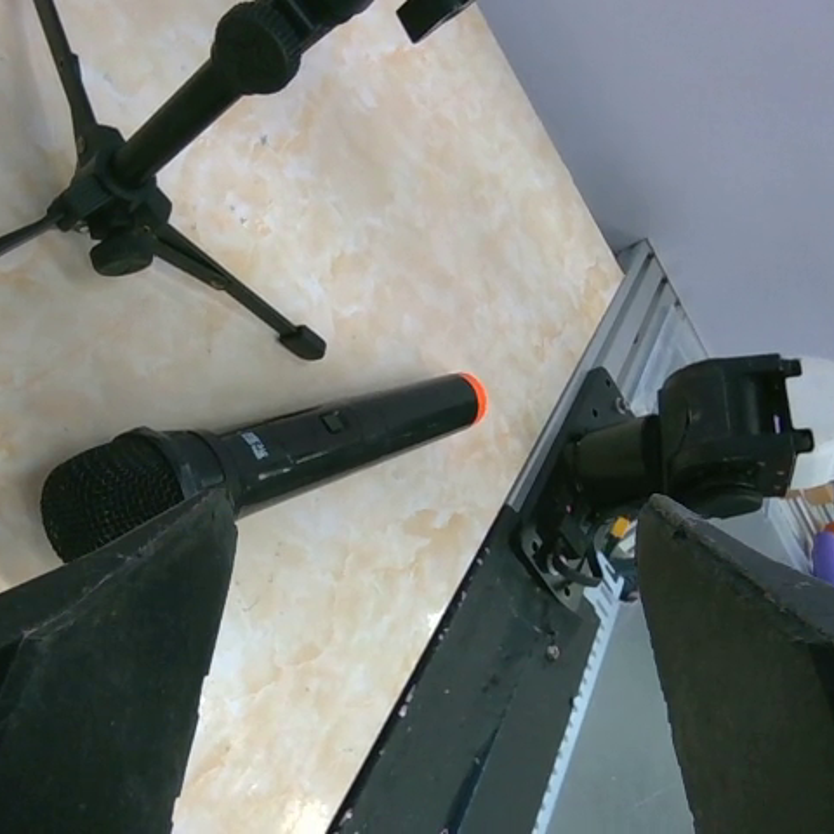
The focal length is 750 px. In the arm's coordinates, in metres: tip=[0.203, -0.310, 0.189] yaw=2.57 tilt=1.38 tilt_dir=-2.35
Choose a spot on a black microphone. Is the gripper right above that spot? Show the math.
Black microphone: at (120, 482)
Going straight down, the gripper lands at: (68, 615)
Gap right in the image ≈ -0.007 m (measured in the arm's xy plane; from this camera angle, the point appears right of the landing spot)
Gap up in the image ≈ 0.037 m
Image right, in the arm's axes = (cos(yaw), sin(yaw)) = (cos(2.57), sin(2.57)) = (-0.841, 0.541)
Image up, in the arm's axes = (-sin(yaw), cos(yaw)) = (-0.541, -0.841)
Move = gap right * image right + gap up * image up = -0.007 * (-0.841, 0.541) + 0.037 * (-0.541, -0.841) = (-0.014, -0.035) m
Goal = tip + move = (0.203, -0.310) + (-0.014, -0.035) = (0.189, -0.345) m
Distance to move = sqrt((-0.014)^2 + (-0.035)^2) = 0.038 m
Lined up (within 0.02 m)? 0.038 >= 0.02, so no
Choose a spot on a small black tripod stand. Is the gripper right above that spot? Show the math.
Small black tripod stand: at (110, 204)
Going straight down, the gripper lands at: (68, 615)
Gap right in the image ≈ -0.029 m (measured in the arm's xy plane; from this camera angle, the point appears right of the landing spot)
Gap up in the image ≈ 0.137 m
Image right, in the arm's axes = (cos(yaw), sin(yaw)) = (cos(2.57), sin(2.57)) = (-0.841, 0.541)
Image up, in the arm's axes = (-sin(yaw), cos(yaw)) = (-0.541, -0.841)
Move = gap right * image right + gap up * image up = -0.029 * (-0.841, 0.541) + 0.137 * (-0.541, -0.841) = (-0.050, -0.131) m
Goal = tip + move = (0.203, -0.310) + (-0.050, -0.131) = (0.153, -0.441) m
Distance to move = sqrt((-0.050)^2 + (-0.131)^2) = 0.140 m
Lined up (within 0.02 m)? 0.140 >= 0.02, so no
